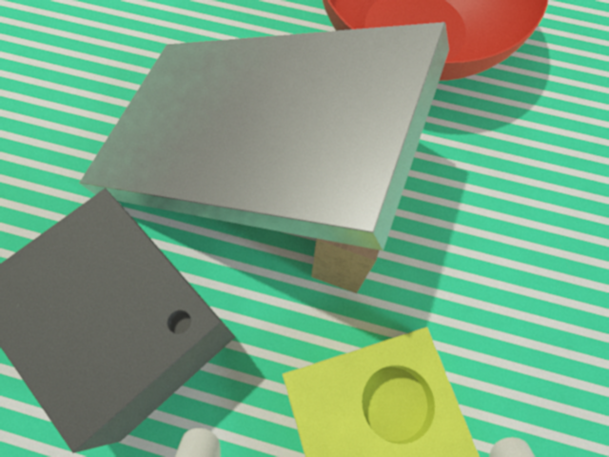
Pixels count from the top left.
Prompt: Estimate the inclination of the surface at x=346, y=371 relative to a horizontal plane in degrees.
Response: 0

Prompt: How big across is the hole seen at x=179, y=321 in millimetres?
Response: 12

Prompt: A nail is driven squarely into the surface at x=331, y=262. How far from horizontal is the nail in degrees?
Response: 0

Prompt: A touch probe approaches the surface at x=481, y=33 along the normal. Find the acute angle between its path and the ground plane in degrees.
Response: 60

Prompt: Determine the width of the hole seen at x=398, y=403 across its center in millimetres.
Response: 41

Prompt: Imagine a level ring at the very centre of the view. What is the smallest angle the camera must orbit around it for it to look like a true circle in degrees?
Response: 21

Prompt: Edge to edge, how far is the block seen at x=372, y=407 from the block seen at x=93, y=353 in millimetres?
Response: 39

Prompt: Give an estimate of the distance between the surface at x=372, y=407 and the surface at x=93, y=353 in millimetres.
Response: 158

